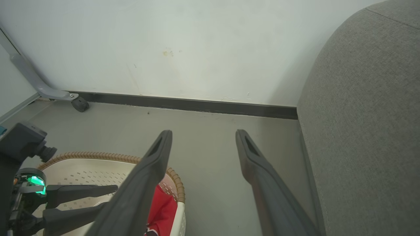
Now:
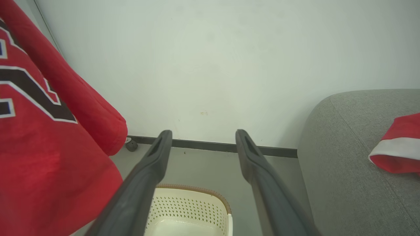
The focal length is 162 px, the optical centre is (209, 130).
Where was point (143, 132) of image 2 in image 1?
[93, 87]
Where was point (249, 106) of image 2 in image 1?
[233, 38]
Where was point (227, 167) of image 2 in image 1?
[202, 130]
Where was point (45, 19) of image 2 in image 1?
out of view
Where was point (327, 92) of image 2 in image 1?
[353, 11]
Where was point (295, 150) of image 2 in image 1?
[294, 109]
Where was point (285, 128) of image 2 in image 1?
[282, 76]
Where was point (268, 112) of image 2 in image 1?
[260, 50]
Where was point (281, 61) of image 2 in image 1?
out of view
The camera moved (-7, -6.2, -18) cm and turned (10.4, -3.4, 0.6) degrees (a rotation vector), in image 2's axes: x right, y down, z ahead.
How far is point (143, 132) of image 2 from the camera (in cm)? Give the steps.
Match in image 1: (93, 87)
Lens distortion: small
Without the rotation = (93, 87) rotated by (-10.4, 3.4, -0.6) degrees = (110, 119)
Shift in x = 110 - 143 = -33 px
Pixels from centre = 110 - 209 = -99 px
Depth = (focal length * move right - pixels from centre * move ahead) / shift = (162 * (-7) - (-99) * (-18)) / (-33) = (-1134 - 1782) / (-33) = -2916 / (-33) = 88.4 cm
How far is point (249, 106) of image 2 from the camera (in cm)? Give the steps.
Match in image 1: (233, 38)
Lens distortion: small
Without the rotation = (233, 38) rotated by (-10.4, 3.4, -0.6) degrees = (240, 73)
Shift in y = 73 - 106 = -33 px
Pixels from centre = 73 - 130 = -57 px
Depth = (focal length * move down - pixels from centre * move ahead) / shift = (162 * (-6.2) - (-57) * (-18)) / (-33) = (-1004.4 - 1026) / (-33) = -2030.4 / (-33) = 61.5 cm
